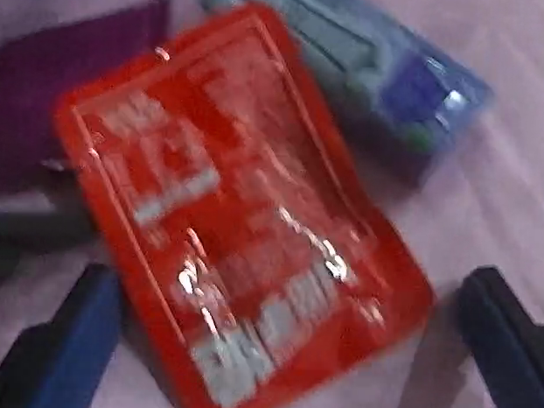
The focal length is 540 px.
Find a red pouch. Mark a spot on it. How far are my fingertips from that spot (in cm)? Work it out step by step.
Where the fingertips would meet: pixel (293, 279), depth ≈ 12.9 cm
Red pouch: pixel (245, 210), depth ≈ 12.3 cm
Ahead = object depth − fingertip depth = 12.3 − 12.9 = -0.6 cm
Right of the fingertips ≈ -1.1 cm
Down from the fingertips ≈ -1.8 cm
Distance = √(ahead² + right² + down²) = √((-0.6)² + (-1.1)² + (-1.8)²) = 2.2 cm
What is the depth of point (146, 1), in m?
0.174
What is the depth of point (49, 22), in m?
0.172
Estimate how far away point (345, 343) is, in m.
0.117
